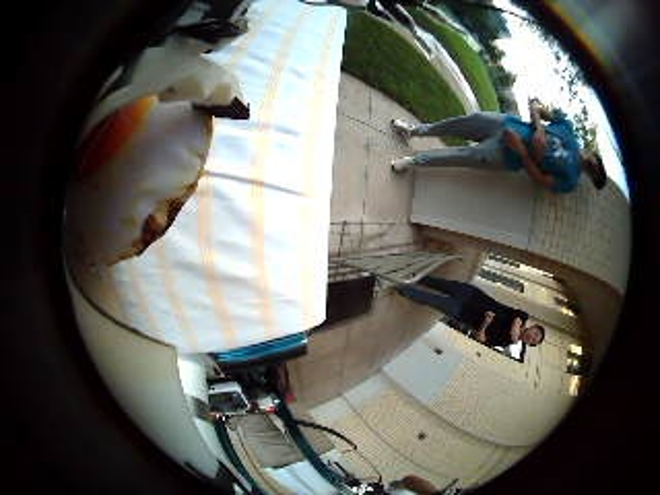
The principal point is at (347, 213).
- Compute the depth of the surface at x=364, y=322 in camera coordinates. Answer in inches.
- Around 62.6 in
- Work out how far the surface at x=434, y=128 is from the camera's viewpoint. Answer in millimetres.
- Around 1030 mm
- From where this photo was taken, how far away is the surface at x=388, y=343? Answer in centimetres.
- Around 210.1 cm
